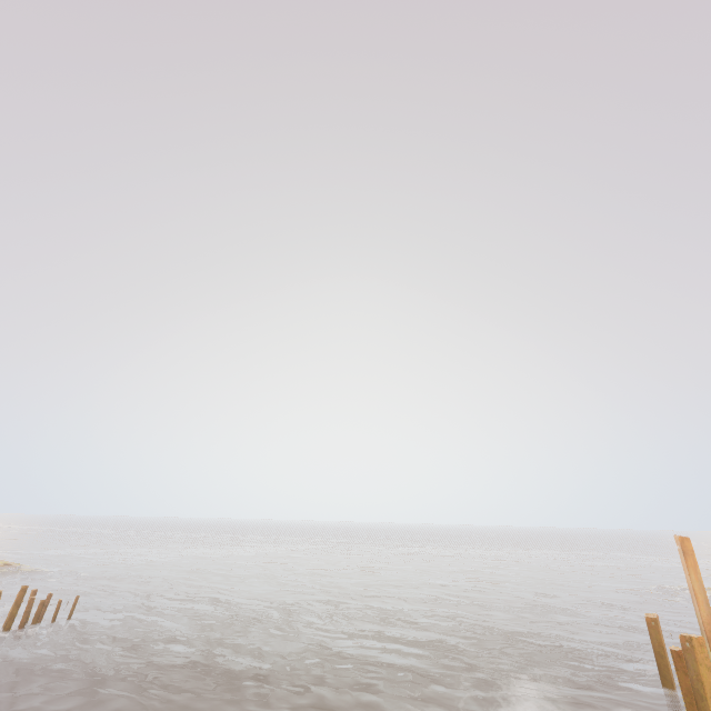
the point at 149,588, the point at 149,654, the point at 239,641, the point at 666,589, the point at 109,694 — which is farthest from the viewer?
the point at 666,589

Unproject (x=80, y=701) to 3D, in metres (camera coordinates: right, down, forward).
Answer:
(-10.07, 12.68, 13.02)

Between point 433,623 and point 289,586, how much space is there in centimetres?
1795

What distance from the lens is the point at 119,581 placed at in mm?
36375

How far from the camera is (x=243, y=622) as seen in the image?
23.3m

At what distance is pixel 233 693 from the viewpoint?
1389 centimetres

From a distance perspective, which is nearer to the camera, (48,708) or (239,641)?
(48,708)

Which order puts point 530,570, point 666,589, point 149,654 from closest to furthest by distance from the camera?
point 149,654
point 666,589
point 530,570

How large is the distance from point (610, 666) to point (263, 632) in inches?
731

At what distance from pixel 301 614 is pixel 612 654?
19000mm

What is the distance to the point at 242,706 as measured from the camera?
1301 cm

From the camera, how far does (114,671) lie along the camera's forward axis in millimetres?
15578

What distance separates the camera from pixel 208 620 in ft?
77.4

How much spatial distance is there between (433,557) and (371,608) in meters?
48.7

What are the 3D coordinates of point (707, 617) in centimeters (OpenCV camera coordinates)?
(1001, 745, 1012)

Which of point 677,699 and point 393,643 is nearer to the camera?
point 677,699

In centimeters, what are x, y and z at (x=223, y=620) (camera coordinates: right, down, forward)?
(-877, 1764, 2367)

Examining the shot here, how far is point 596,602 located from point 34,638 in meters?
41.8

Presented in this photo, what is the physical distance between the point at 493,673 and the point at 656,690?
21.4 feet

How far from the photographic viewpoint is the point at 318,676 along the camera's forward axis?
15.7 metres

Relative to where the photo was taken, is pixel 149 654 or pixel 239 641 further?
pixel 239 641

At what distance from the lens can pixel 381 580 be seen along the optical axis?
1619 inches

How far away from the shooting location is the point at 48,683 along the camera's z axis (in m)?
14.3
